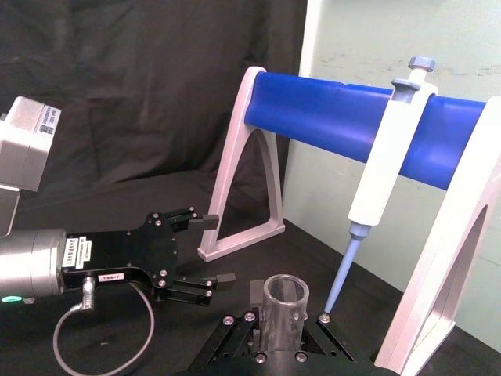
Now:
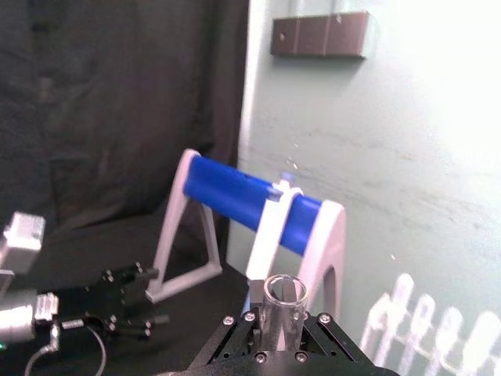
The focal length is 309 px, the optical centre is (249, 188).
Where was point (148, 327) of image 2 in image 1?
[209, 287]
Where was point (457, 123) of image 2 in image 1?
out of view
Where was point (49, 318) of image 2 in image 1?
[80, 266]
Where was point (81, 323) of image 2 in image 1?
[122, 278]
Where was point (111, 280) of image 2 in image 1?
[159, 224]
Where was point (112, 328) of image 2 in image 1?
[162, 286]
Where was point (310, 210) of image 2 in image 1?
[460, 116]
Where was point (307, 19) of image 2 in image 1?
out of view
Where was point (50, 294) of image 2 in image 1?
[83, 239]
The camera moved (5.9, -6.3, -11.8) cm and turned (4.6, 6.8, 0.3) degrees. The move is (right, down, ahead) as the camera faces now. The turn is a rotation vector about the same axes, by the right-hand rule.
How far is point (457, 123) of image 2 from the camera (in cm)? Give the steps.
In image 1: out of view, so can't triangulate
Estimated depth ≈ 58.9 cm
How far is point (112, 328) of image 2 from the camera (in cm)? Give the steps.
In image 1: (162, 286)
Lens distortion: small
Corrected for the turn = (162, 286) rotated by (-4.6, -6.8, -0.3) degrees = (118, 320)
Parallax in y = 320 - 328 = -8 px, too small to triangulate
Estimated depth ≈ 37.0 cm
